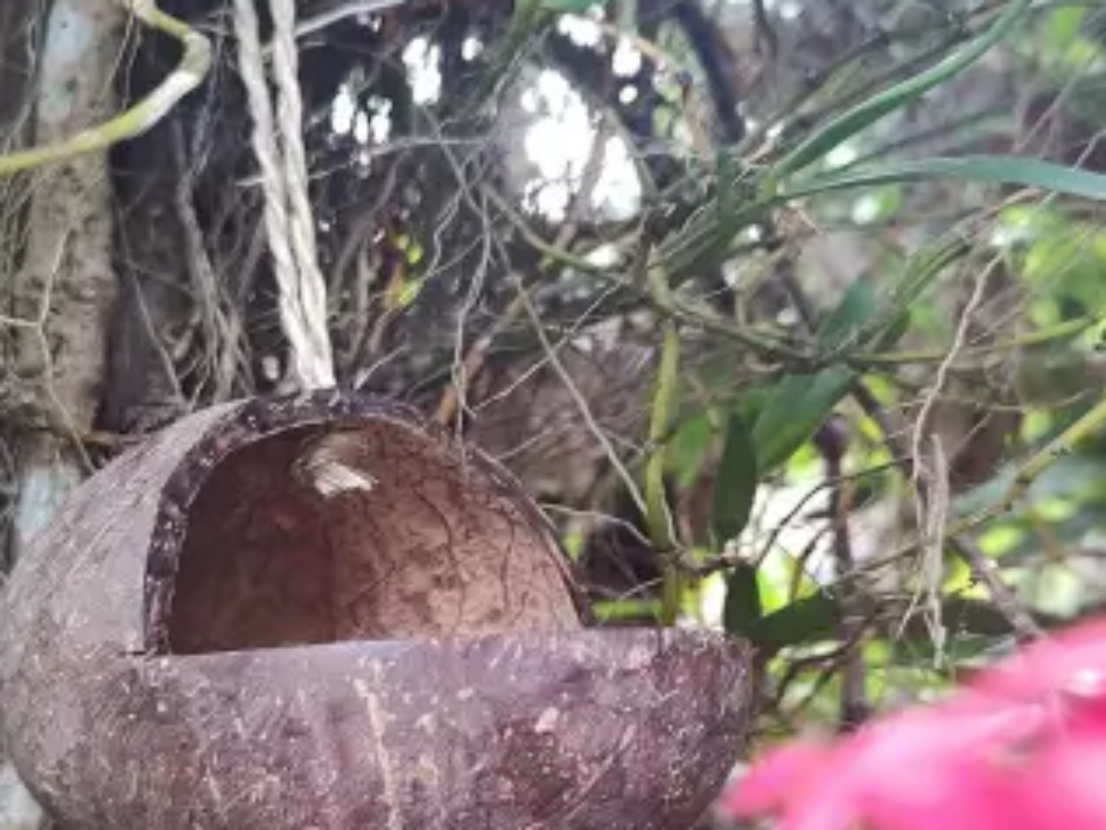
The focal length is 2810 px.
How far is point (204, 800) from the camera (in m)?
0.46
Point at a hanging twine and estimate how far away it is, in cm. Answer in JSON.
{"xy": [281, 162], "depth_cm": 58.3}
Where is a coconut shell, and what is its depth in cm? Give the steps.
Pixel: (348, 674)
Endpoints: (5, 597), (733, 758)
Apparent size = √((733 − 5)² + (758 − 597)²) = 746 px
True size ≈ 12.5 cm
Depth = focal length × true size ÷ apparent size = 2810 × 12.5 ÷ 746 = 47.1 cm
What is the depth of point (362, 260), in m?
0.63
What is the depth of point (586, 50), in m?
0.66
